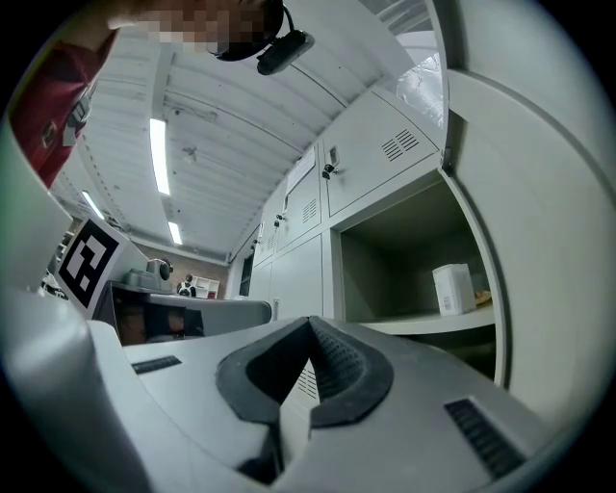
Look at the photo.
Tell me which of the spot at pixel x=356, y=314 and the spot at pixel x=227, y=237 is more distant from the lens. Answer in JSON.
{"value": "spot at pixel x=227, y=237"}
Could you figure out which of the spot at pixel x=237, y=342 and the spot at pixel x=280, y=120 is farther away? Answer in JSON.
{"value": "spot at pixel x=280, y=120"}
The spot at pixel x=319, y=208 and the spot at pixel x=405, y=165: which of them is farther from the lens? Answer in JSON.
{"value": "spot at pixel x=319, y=208"}
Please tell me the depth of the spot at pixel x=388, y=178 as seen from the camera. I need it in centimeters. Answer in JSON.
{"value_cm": 23.9}
